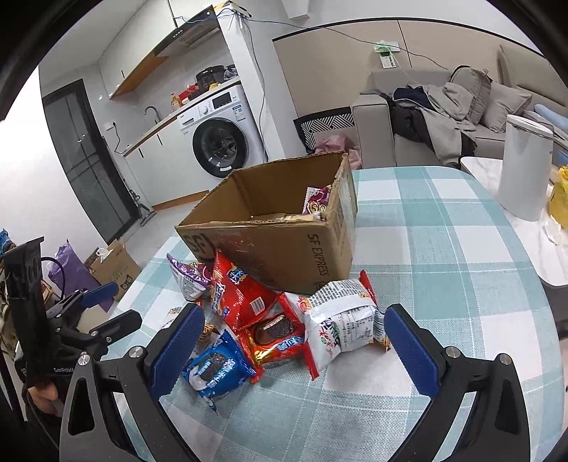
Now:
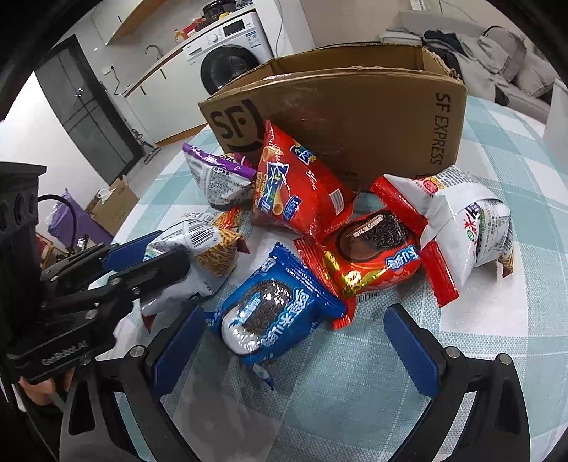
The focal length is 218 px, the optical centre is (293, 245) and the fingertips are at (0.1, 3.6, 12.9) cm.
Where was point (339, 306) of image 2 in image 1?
[252, 369]
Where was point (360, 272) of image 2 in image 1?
[261, 351]
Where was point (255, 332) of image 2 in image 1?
[206, 379]
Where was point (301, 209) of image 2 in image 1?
[229, 314]
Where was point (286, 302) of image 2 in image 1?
[222, 365]
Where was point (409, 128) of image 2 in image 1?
[298, 256]
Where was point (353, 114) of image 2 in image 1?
[262, 249]
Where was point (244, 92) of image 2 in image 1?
[200, 228]
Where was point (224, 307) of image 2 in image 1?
[192, 365]
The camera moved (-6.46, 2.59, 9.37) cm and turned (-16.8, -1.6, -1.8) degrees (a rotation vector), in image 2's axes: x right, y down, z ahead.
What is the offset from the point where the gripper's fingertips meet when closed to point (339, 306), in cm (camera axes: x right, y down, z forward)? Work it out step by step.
Same point in image 1: (252, 369)
Lens distortion: too large to triangulate
Depth ≈ 12.2 cm
Right of the camera ≈ 2.7 cm
Down from the camera ≈ 3.5 cm
From the fingertips = (right, down, depth) - fingertips = (2.7, 3.5, 12.2) - (0.1, 3.6, 12.9) = (2.6, -0.1, -0.7) cm
Between the fingers? maybe
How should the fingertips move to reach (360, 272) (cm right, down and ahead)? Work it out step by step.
Same point in image 1: (261, 351)
Lens distortion: too large to triangulate
Depth ≈ 11.6 cm
Right of the camera = (x - centre x) * depth / focal length = (360 - 293) * 11.6 / 218 = 3.6 cm
Down from the camera = (y - centre y) * depth / focal length = (272 - 245) * 11.6 / 218 = 1.4 cm
From the fingertips = (right, down, depth) - fingertips = (3.6, 1.4, 11.6) - (0.1, 3.6, 12.9) = (3.5, -2.2, -1.3) cm
Between the fingers? no
